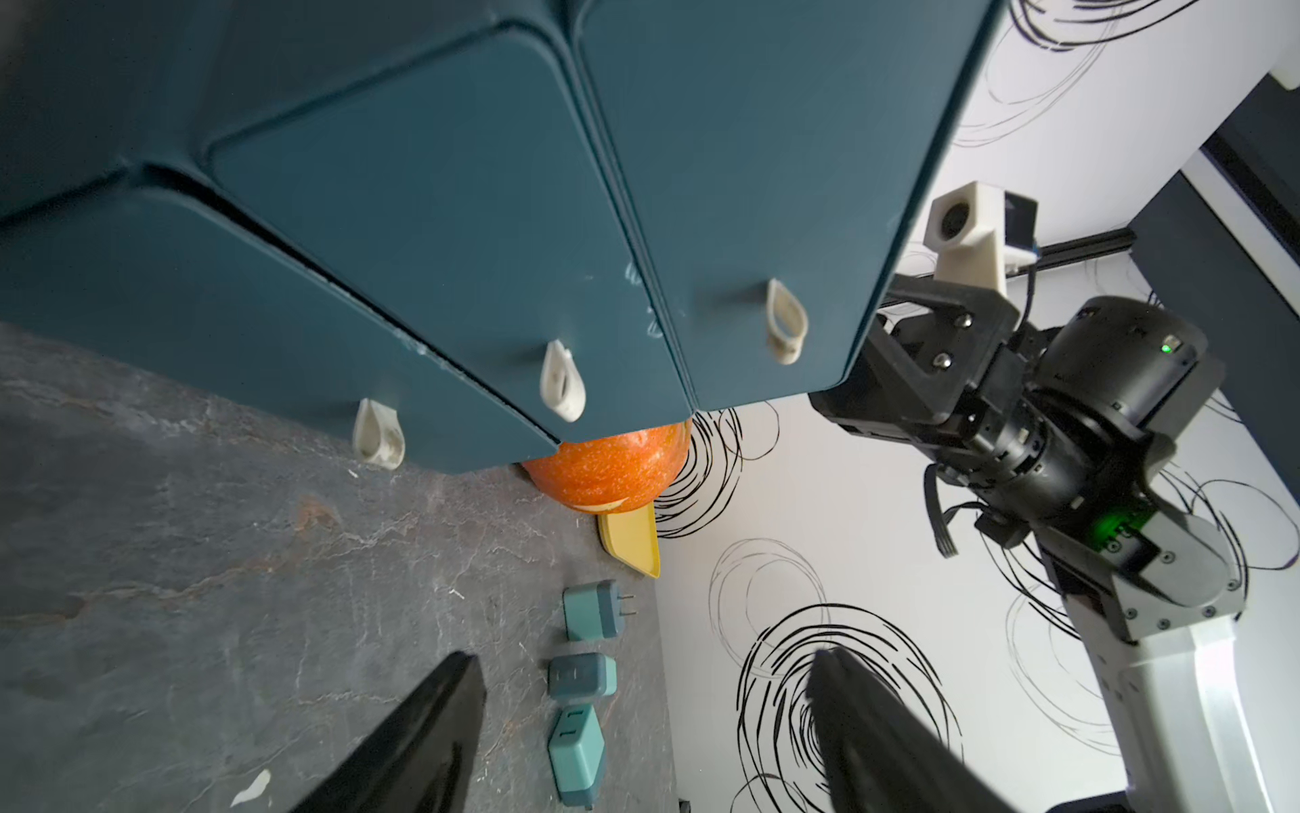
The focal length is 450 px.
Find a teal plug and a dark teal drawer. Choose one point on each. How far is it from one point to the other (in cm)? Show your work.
Teal plug: at (575, 746), depth ≈ 31.5 cm
Dark teal drawer: at (778, 111), depth ≈ 8.4 cm
Offset in the image plane ≈ 28.0 cm
Depth offset = 31.5 - 8.4 = 23.1 cm
Distance = √(offset in the image plane² + depth offset²) = √(28.0² + 23.1²) = 36.3 cm
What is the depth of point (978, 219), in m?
0.252
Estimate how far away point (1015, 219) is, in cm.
25.7
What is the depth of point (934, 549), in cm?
72.4
